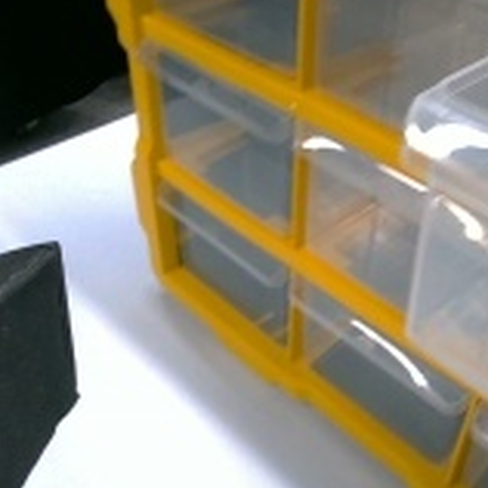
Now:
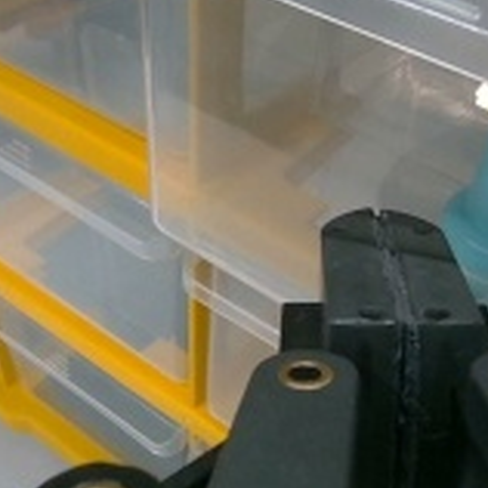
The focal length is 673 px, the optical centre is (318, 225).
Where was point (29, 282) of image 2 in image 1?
[346, 278]
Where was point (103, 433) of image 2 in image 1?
[373, 403]
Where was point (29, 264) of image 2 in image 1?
[350, 264]
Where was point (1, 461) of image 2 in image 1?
[283, 420]
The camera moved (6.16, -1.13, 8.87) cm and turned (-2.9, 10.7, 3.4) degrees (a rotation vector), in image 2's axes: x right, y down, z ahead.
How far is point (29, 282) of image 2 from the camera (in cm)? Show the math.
Match in image 1: (346, 278)
Lens distortion: small
Without the rotation = (346, 278) rotated by (2.9, -10.7, -3.4) degrees = (222, 246)
Parallax in x = 222 - 29 = 193 px
Pixels from centre = 222 - 318 = -96 px
Depth = (focal length · move right - pixels from centre · move ahead) / parallax = (673 · 6.16 - (-96) · 8.87) / 193 = (4145.68 - (-851.52)) / 193 = 4997.2 / 193 = 25.9 cm
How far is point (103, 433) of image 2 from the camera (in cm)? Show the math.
Match in image 1: (373, 403)
Lens distortion: small
Without the rotation = (373, 403) rotated by (2.9, -10.7, -3.4) degrees = (256, 367)
Parallax in x = 256 - 103 = 153 px
Pixels from centre = 256 - 318 = -62 px
Depth = (focal length · move right - pixels from centre · move ahead) / parallax = (673 · 6.16 - (-62) · 8.87) / 153 = (4145.68 - (-549.94)) / 153 = 4695.62 / 153 = 30.7 cm
